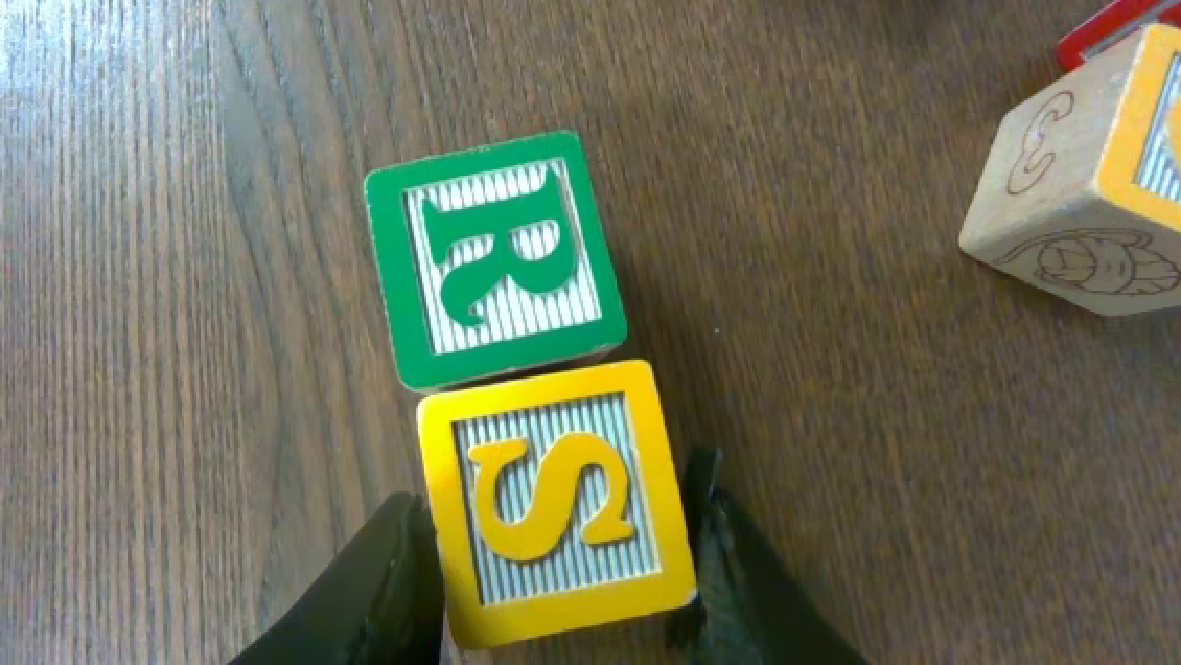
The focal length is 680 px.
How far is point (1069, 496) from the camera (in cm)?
11.5
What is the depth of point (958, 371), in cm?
11.9
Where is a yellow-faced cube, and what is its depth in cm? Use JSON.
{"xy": [1102, 176], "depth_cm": 9.3}
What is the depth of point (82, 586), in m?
0.110
